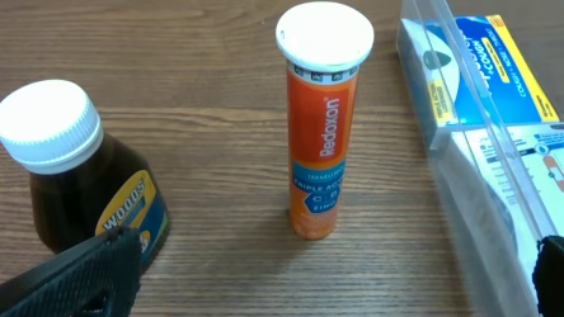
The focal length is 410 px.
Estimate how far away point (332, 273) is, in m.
0.220
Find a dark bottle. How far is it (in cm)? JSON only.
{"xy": [94, 187], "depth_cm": 15.9}
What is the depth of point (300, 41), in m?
0.134
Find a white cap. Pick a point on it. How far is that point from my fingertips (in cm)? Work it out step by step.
Where the fingertips would meet: pixel (332, 251), depth ~ 9.5 cm
White cap: pixel (46, 122), depth ~ 13.8 cm
Forward = object depth - fingertip depth = 13.8 - 9.5 = 4.3 cm
Right of the fingertips ~ -9.7 cm
Down from the fingertips ~ -2.8 cm
Distance = sqrt(forward**2 + right**2 + down**2) = sqrt(4.3**2 + (-9.7)**2 + (-2.8)**2) = 11.0 cm
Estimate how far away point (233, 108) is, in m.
0.297
